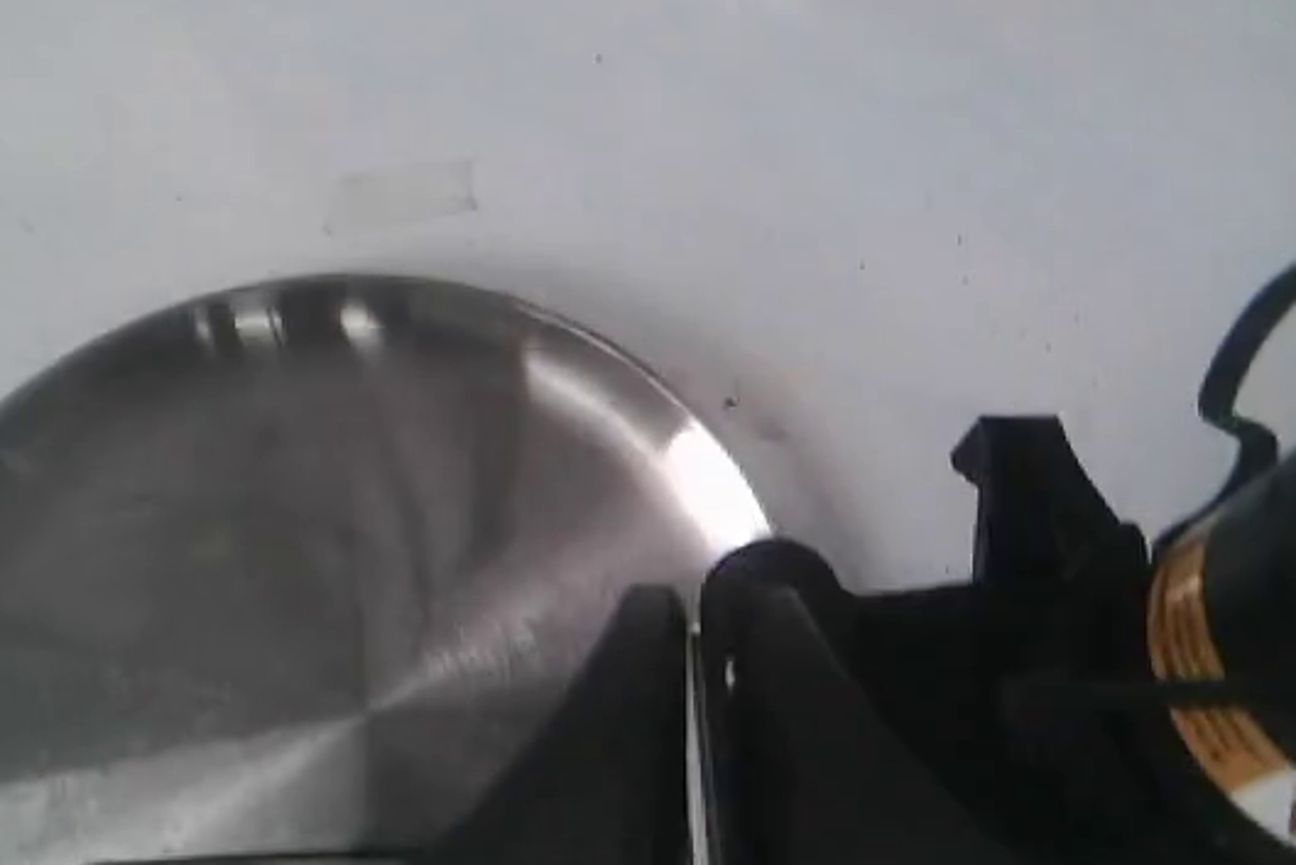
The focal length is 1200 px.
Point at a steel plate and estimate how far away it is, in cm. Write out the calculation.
Pixel: (273, 567)
Opposite edges: (141, 321), (382, 844)
Apparent size = √((382 − 141)² + (844 − 321)²) = 576 px
Physical size ≈ 16.4 cm
Distance = focal length × physical size ÷ apparent size = 1200 × 16.4 ÷ 576 = 34.2 cm
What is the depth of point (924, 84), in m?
0.471
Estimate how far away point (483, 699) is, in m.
0.346
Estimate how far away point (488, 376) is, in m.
0.378
